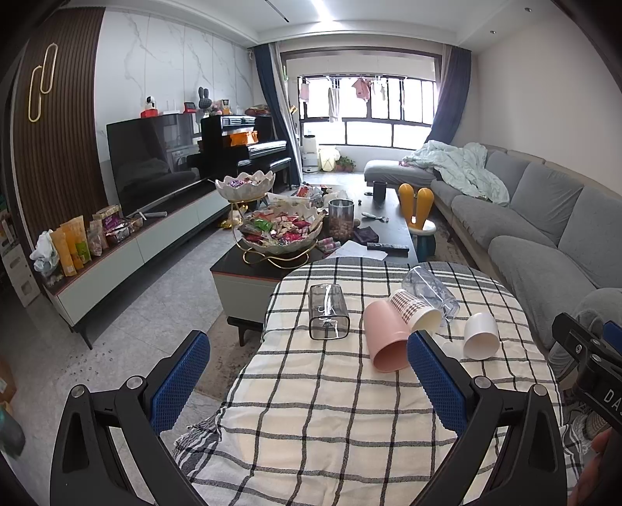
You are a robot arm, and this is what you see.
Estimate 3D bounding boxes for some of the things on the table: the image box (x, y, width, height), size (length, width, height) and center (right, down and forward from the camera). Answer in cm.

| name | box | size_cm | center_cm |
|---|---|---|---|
| clear plastic cup | [309, 284, 41, 56] | [12.5, 7.2, 1.7] | [3.4, 10.4, 44.5] |

